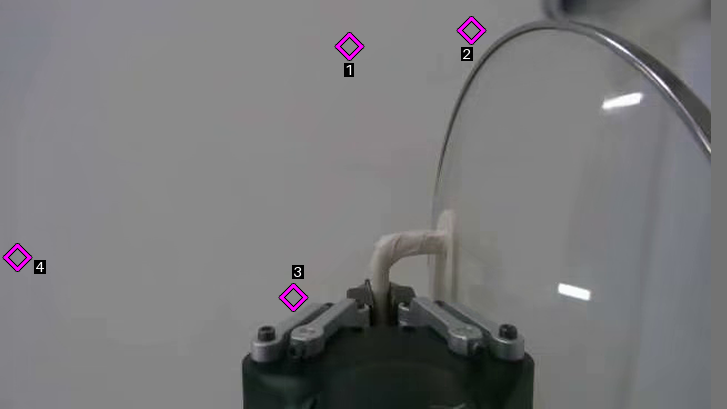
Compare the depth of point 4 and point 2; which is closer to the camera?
Point 2.
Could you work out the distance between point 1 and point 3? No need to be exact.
380 mm.
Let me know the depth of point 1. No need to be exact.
539 mm.
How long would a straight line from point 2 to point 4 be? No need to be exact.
802 mm.
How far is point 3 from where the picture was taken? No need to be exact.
540 mm.
